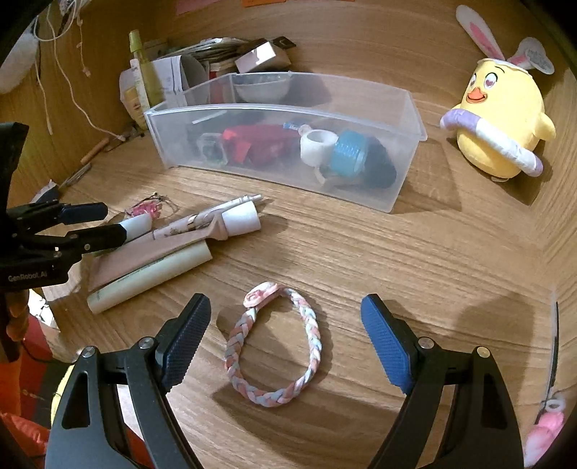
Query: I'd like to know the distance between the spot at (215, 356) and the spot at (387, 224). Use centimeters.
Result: about 15.0 cm
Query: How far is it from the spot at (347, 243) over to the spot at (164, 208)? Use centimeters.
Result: about 16.5 cm
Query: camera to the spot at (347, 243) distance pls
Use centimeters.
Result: about 15.1 cm
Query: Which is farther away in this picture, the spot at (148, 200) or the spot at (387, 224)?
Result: the spot at (148, 200)
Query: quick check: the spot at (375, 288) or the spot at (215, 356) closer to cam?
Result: the spot at (215, 356)
